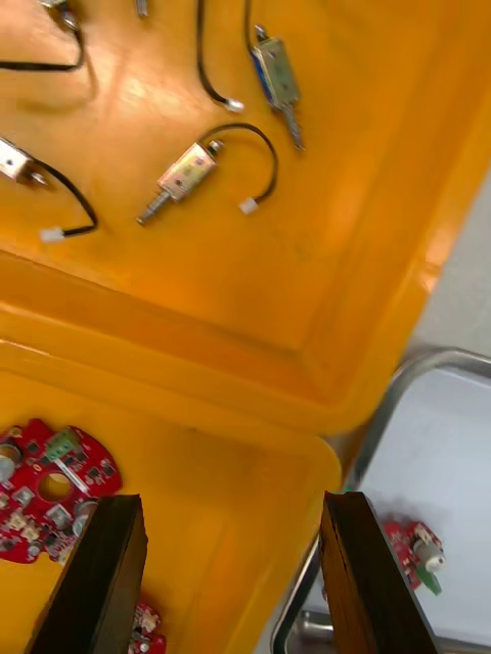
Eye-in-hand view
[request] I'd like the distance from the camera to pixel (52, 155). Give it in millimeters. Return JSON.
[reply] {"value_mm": 209}
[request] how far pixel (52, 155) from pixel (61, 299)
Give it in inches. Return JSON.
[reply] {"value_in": 3.1}
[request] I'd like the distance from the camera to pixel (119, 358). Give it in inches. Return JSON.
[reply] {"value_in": 6.8}
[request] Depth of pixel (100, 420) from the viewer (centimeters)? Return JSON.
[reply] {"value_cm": 24.7}
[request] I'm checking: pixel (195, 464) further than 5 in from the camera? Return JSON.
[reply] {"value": true}
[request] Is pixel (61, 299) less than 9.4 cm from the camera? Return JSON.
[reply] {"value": false}
